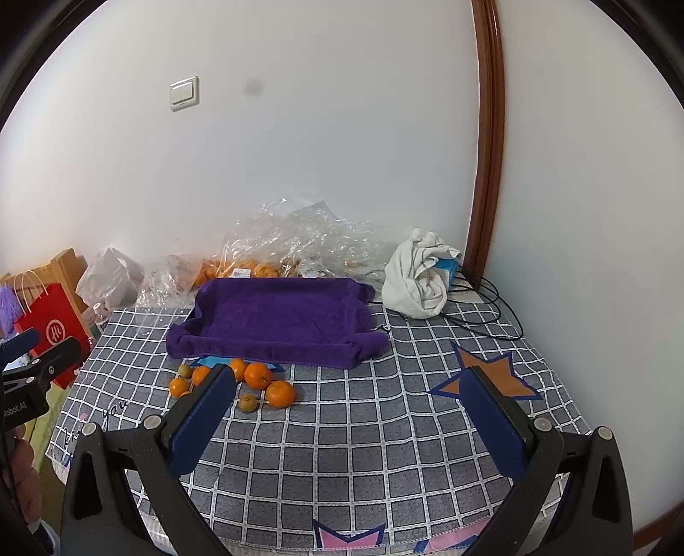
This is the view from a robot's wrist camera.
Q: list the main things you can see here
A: orange and greenish fruit, purple cloth-covered tray, clear plastic bags, white cloth, black cable, red bag, light switch, checked tablecloth, gripper
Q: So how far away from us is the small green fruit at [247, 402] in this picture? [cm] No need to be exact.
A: ~33cm
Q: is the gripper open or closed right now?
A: wide open
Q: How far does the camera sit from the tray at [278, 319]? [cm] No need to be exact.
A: ~51cm
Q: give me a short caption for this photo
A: gripper over a cluttered checked tabletop
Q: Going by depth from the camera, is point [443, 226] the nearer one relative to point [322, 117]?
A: No
